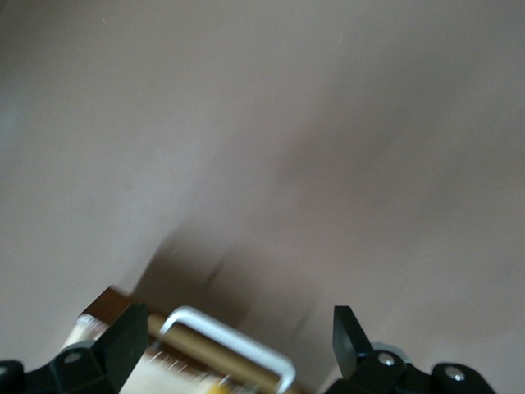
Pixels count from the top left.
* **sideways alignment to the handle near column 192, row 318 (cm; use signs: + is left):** 6.8
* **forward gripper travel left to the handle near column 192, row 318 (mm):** 181
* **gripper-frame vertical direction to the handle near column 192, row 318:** down
